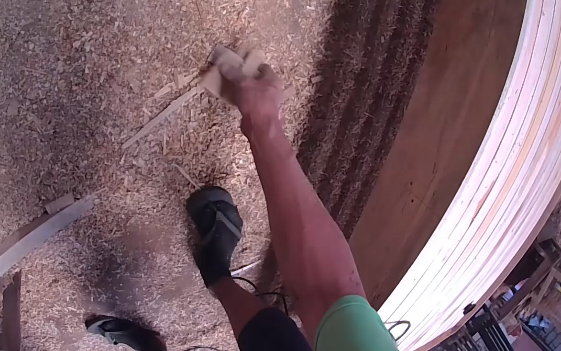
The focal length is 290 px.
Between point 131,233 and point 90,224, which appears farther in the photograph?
point 131,233

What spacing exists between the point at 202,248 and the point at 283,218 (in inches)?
14.99

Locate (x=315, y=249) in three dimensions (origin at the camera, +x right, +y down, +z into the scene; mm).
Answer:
(42, 86, 335)

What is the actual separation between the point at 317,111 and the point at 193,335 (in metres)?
0.858

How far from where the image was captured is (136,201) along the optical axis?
57.2 cm

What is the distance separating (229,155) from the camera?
631mm

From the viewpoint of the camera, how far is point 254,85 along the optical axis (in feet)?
1.376

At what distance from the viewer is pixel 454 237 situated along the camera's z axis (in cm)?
54.0

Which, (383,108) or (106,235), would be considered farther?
(383,108)

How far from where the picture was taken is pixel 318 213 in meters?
0.355

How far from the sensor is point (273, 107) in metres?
0.410

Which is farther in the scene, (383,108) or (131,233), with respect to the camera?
(383,108)

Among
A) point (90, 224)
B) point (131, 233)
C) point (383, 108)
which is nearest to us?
point (90, 224)

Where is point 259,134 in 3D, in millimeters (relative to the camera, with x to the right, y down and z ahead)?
(-28, -56, 400)

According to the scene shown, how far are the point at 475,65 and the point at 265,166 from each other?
1.099 feet

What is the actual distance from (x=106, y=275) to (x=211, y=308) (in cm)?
40.3

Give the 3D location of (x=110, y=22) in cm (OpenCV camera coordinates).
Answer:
(-24.8, -24.0, 34.4)

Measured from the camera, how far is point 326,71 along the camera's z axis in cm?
62.1

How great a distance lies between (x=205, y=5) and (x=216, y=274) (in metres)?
0.591

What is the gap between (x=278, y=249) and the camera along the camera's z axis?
1.238ft

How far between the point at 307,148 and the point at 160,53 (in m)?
0.408

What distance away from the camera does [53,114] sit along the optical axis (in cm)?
35.5

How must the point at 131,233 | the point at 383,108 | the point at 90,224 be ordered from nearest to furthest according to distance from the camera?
the point at 90,224
the point at 131,233
the point at 383,108
